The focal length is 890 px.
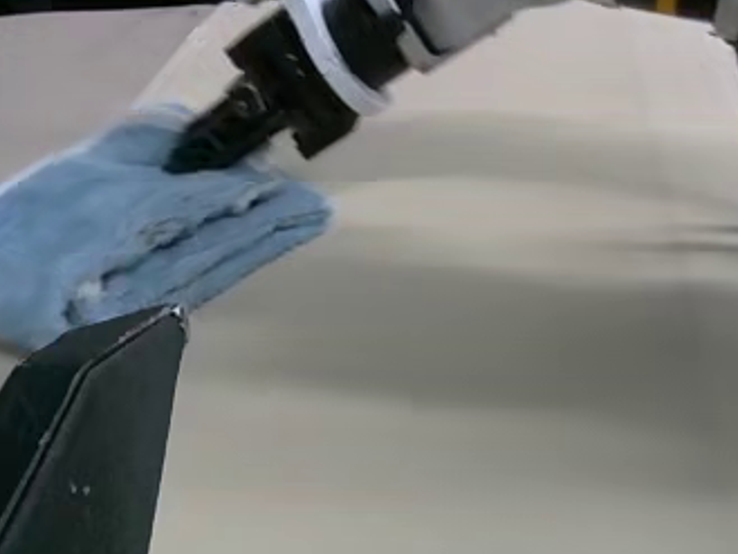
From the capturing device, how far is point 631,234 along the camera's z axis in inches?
15.54

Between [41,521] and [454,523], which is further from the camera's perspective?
[454,523]

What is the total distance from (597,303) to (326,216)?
14.5 cm

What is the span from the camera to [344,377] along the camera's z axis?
34.2 cm

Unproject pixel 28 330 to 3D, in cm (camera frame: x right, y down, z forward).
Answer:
(-14.2, 2.3, 37.5)

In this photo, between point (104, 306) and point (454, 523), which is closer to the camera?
point (454, 523)

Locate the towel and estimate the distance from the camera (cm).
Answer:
(120,229), 39.8 cm

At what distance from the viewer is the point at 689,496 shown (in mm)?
271

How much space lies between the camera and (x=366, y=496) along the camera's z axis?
291 mm

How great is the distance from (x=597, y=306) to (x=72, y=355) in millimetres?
300

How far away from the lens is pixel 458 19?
0.391 metres

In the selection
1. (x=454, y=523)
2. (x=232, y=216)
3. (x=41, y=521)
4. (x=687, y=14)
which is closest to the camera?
(x=41, y=521)

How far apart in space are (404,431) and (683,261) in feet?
0.491

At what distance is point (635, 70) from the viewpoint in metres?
0.537

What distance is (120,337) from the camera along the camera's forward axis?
86 millimetres

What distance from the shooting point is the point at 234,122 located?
1.447ft

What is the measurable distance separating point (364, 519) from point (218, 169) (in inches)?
8.89

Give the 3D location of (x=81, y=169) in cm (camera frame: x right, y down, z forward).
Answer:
(-14.3, -5.4, 45.1)
